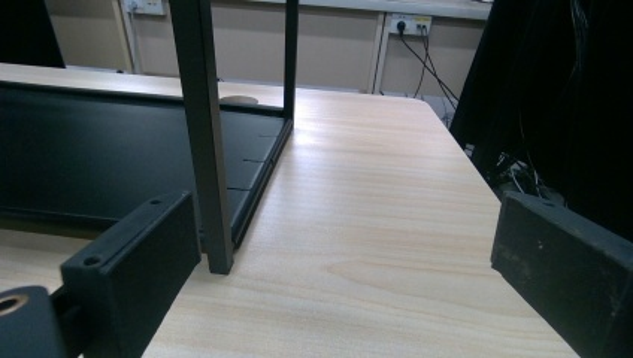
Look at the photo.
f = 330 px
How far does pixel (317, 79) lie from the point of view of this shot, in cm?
93 centimeters

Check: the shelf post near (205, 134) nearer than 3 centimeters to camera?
no

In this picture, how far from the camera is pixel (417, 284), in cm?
9 centimeters

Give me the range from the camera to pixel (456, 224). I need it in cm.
11 centimeters

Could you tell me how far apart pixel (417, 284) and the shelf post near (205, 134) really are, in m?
0.07 meters

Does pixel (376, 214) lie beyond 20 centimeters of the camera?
no

